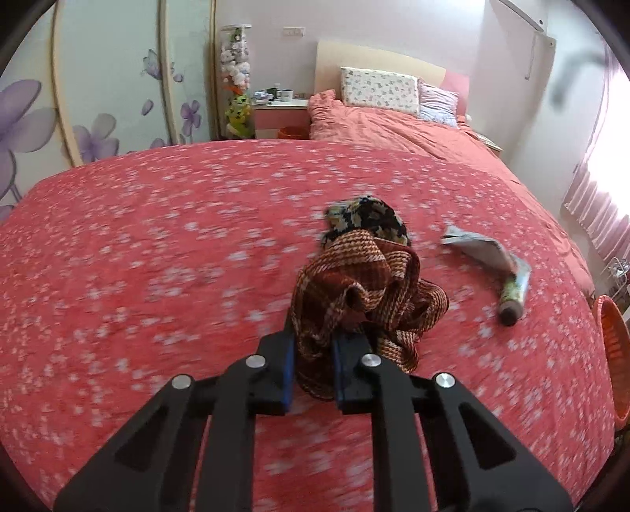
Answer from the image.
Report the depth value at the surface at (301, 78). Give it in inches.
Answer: Roughly 63.1in
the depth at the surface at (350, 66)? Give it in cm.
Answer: Roughly 147.4cm
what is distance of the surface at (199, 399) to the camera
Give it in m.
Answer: Roughly 0.061m
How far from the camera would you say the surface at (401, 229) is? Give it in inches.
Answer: Roughly 7.0in
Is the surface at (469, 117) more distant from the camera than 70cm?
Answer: Yep
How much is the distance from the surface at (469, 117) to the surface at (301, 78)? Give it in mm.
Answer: Roughly 1644mm
